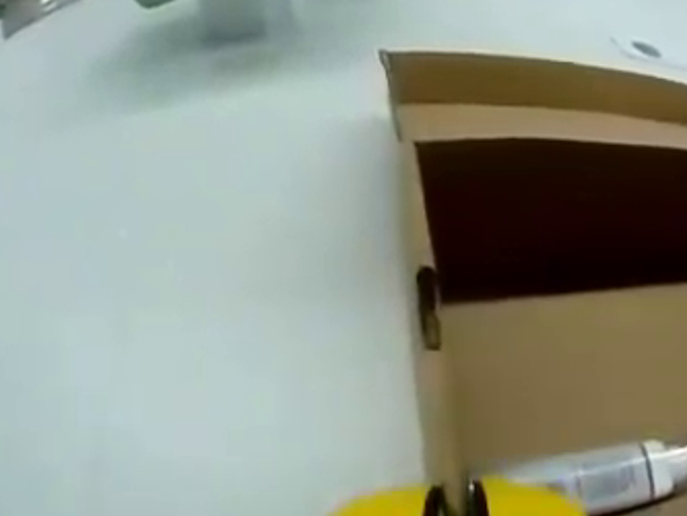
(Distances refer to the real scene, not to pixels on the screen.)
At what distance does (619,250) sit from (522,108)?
0.479 feet

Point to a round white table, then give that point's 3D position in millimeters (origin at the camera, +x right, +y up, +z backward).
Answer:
(133,316), at (-133, -33, -247)

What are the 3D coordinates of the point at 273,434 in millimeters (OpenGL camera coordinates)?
(-37, -82, -196)

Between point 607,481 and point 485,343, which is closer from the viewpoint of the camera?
point 607,481

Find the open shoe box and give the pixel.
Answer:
(648, 339)

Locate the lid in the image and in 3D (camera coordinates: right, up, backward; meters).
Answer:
[609, 87], at (0.205, 0.145, -0.286)

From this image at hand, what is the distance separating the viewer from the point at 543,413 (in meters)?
0.179

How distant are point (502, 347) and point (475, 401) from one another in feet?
0.105

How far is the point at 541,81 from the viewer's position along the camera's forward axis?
29.2 centimetres

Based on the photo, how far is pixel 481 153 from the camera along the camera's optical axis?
0.560 ft

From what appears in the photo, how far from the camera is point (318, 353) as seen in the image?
218 millimetres

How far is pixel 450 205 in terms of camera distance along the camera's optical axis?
0.622 feet

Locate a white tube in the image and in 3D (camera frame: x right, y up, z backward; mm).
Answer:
[609, 475], at (102, -88, -134)

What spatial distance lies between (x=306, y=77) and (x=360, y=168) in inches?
5.64

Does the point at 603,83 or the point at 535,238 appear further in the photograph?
the point at 603,83

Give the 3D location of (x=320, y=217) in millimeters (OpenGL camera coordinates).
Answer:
(-15, 25, -273)

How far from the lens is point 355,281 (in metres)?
0.241

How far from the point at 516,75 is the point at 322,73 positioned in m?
0.178

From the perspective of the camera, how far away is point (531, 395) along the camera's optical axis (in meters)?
0.185

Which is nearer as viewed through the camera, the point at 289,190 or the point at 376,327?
the point at 376,327

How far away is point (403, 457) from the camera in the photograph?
182 millimetres
